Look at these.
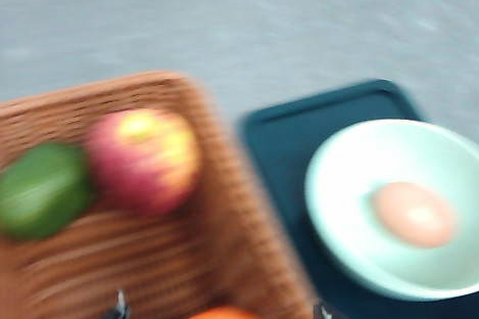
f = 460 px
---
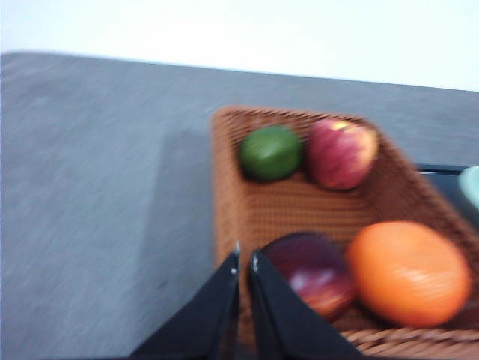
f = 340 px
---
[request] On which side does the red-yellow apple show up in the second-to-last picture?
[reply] left
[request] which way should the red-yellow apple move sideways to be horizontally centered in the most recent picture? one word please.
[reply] left
